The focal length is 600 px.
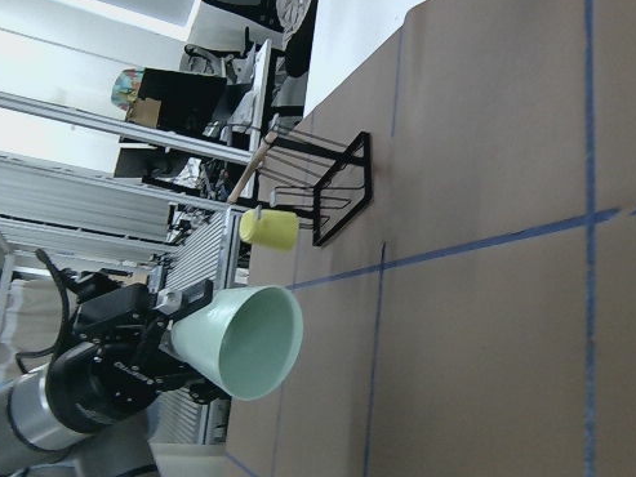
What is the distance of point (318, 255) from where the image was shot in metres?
1.15

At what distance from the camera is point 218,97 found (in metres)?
2.46

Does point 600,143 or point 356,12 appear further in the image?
point 356,12

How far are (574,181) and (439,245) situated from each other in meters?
0.23

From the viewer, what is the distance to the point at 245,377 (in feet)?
1.58

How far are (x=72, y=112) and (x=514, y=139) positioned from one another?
119.3 cm

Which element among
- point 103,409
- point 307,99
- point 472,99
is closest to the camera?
point 103,409

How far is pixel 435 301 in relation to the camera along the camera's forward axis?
0.72 m

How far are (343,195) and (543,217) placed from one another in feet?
1.73

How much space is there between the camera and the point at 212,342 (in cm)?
43.7

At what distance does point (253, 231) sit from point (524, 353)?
566 mm

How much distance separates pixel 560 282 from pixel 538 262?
0.04m

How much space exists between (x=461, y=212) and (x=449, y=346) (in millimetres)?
159

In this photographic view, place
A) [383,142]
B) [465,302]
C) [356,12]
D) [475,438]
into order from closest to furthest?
[475,438] < [465,302] < [383,142] < [356,12]

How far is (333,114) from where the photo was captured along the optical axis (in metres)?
1.20

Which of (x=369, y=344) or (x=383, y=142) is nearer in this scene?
(x=369, y=344)

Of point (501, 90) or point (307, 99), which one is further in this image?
point (307, 99)

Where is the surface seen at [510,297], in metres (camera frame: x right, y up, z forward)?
(0.194, -0.059, 0.593)

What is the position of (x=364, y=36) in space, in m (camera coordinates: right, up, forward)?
(0.110, 0.478, 1.406)

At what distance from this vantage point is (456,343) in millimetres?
667

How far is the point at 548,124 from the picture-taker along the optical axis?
1.909ft

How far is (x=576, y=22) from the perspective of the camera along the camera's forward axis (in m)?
0.57

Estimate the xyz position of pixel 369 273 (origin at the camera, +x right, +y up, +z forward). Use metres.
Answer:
(0.080, -0.055, 0.915)
